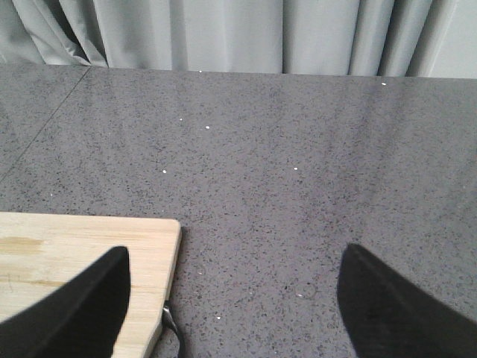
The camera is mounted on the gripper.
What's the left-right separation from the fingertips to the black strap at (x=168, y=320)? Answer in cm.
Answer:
5.5 left
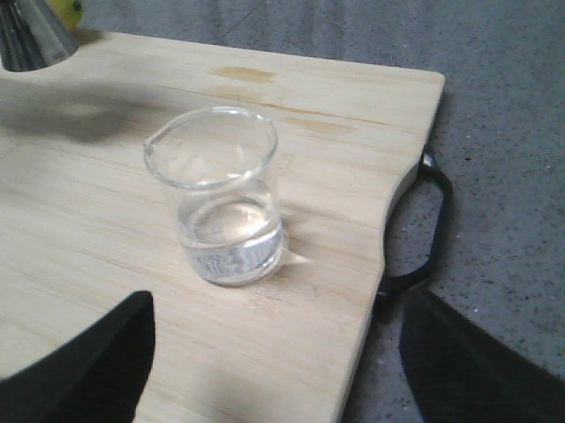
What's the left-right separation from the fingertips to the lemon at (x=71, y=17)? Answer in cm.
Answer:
17.6 left
